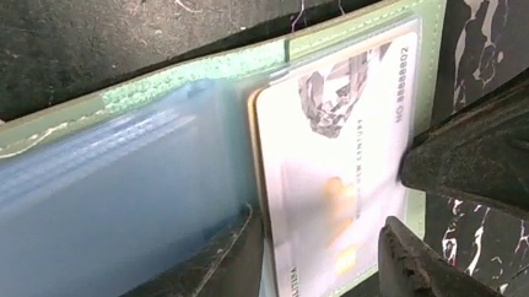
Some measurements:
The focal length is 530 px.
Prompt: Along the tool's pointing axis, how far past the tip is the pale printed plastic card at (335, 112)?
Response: I'd say 22 millimetres.

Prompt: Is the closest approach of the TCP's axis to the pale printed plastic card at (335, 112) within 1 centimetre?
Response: no

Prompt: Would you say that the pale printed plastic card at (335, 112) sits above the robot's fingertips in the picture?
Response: Yes.

